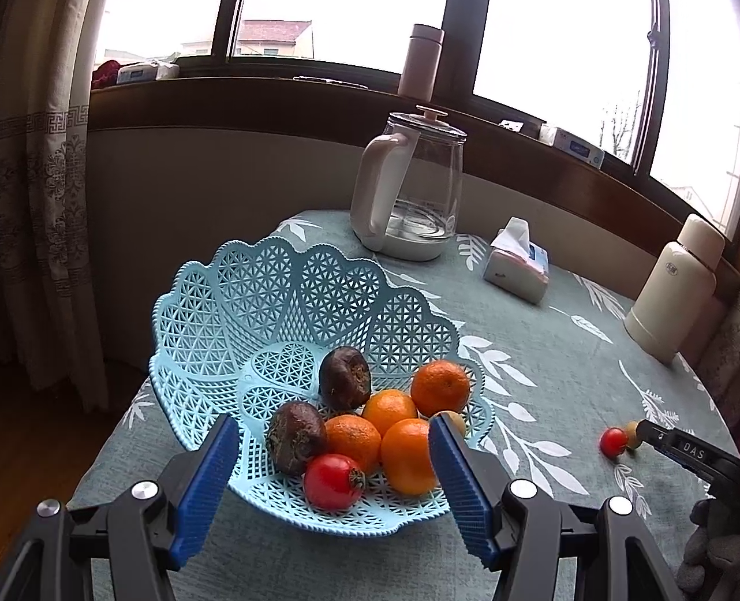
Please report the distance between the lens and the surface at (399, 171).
Approx. 42.1 centimeters

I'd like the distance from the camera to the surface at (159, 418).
Approx. 18.5 centimeters

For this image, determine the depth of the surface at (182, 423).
Approx. 13.7 centimeters

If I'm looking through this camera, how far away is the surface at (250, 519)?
Approx. 14.9 centimeters

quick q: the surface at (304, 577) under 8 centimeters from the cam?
No

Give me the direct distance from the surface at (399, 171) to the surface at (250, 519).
Approx. 39.7 centimeters

